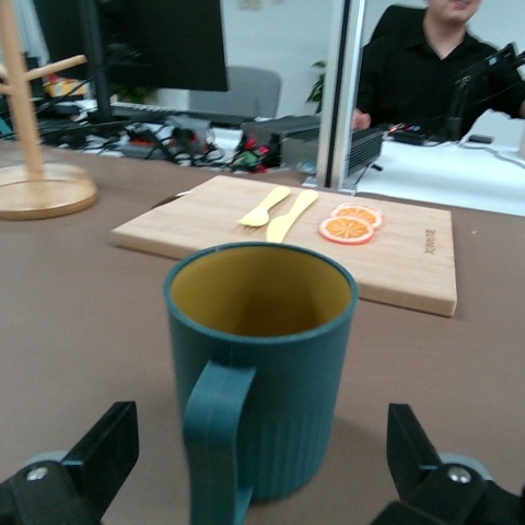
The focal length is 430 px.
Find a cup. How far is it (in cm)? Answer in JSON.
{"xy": [276, 361], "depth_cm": 15.1}
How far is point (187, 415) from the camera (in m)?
0.135
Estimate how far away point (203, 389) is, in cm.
13.9
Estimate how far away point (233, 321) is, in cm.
22.5
